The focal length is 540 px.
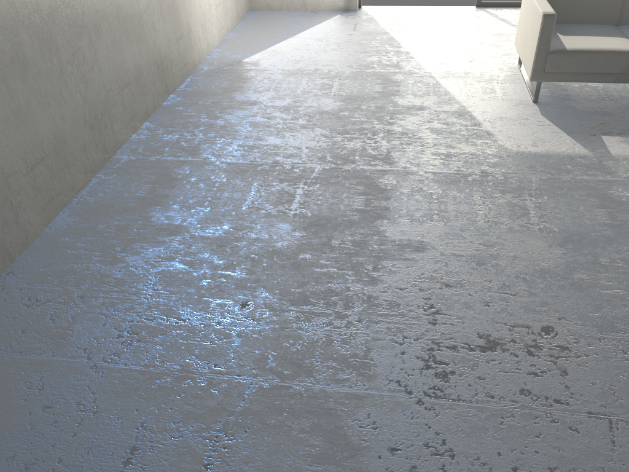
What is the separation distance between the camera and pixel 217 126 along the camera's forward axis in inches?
145

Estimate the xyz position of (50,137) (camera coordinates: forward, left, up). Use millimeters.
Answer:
(2768, 1344, 501)

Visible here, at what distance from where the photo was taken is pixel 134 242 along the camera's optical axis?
2652 mm

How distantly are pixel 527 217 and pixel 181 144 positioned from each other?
2118mm

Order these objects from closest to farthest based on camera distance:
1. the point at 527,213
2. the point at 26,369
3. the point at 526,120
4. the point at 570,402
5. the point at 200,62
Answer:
the point at 570,402
the point at 26,369
the point at 527,213
the point at 526,120
the point at 200,62

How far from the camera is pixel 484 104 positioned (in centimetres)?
380

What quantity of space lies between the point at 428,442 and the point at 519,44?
3.38m

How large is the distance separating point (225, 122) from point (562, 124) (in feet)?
7.26

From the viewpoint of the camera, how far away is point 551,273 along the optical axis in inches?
93.0

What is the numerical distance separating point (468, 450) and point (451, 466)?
3.2 inches

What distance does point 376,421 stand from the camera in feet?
5.92

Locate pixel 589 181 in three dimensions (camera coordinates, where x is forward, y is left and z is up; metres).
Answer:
(2.95, -1.49, 0.29)

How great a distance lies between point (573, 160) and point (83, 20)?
9.38 ft

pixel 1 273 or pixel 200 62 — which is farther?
pixel 200 62

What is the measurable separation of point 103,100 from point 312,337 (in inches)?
81.2

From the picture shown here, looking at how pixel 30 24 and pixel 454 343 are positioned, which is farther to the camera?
pixel 30 24

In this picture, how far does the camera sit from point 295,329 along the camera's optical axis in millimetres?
2149

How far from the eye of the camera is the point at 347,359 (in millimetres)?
2019

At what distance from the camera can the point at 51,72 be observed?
108 inches

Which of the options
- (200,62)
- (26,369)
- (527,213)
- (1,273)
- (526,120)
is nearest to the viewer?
(26,369)

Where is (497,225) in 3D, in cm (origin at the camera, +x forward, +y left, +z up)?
(266, -89, 5)

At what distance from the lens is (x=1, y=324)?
7.33 feet

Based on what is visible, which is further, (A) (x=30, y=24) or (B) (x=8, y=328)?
(A) (x=30, y=24)
